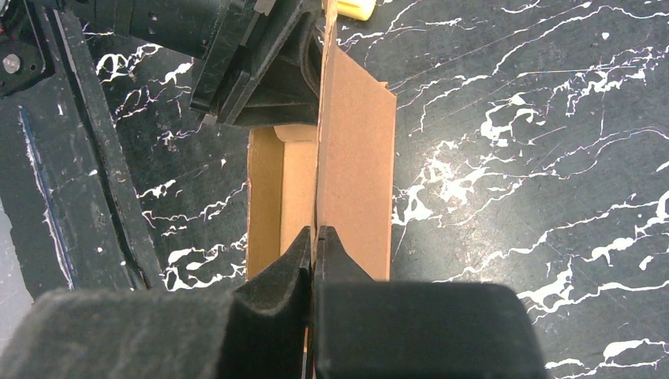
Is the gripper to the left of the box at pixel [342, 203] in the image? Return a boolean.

true

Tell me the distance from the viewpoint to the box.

18.9 cm

